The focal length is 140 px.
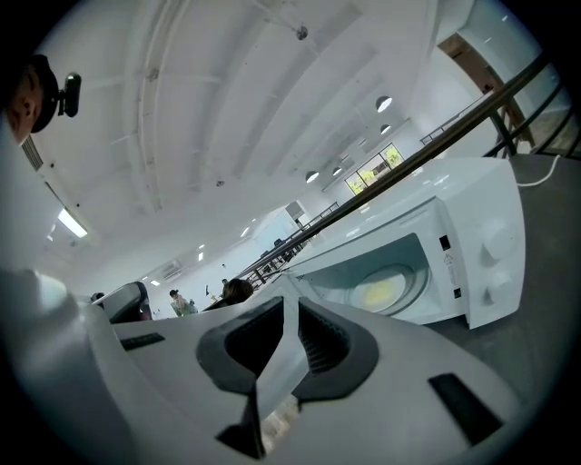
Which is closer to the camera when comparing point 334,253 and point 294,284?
point 334,253

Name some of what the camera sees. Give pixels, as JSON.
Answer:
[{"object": "microwave", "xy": [471, 237]}, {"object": "plate", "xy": [379, 291]}]

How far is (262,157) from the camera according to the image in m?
4.26

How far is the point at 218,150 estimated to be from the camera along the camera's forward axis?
293.3cm

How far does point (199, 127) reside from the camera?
206.9 centimetres

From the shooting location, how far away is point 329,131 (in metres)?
4.55

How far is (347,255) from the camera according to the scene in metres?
0.22

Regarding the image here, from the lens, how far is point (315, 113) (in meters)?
3.52

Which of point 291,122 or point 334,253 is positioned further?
point 291,122

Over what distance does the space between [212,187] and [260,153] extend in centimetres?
188.2

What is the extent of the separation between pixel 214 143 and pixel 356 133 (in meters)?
6.02

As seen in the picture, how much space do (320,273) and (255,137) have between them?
414.1 centimetres

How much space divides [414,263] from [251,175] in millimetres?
5292

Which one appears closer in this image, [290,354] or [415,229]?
[415,229]

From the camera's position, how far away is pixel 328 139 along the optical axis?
501.2 centimetres

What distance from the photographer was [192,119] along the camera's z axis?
1.81 m

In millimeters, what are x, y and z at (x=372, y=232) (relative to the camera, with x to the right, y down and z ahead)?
(121, 2, 184)

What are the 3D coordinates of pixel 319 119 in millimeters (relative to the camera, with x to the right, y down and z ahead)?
(972, -3721, 3782)
